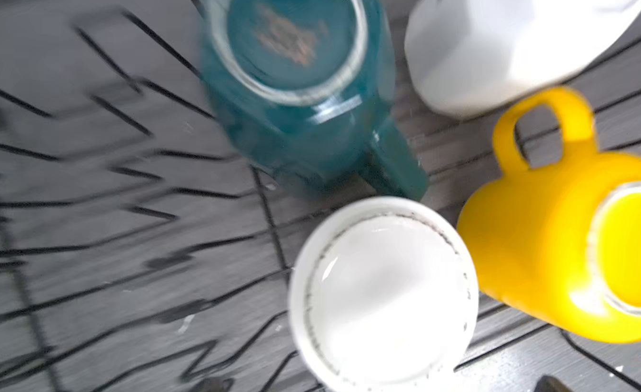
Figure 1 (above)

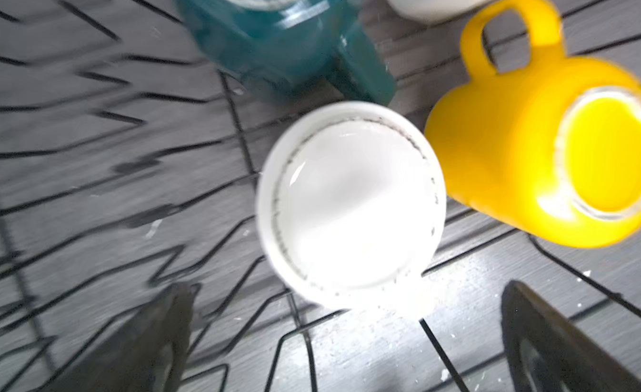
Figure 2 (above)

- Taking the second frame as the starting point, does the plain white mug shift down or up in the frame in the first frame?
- down
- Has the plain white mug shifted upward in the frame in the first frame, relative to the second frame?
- no
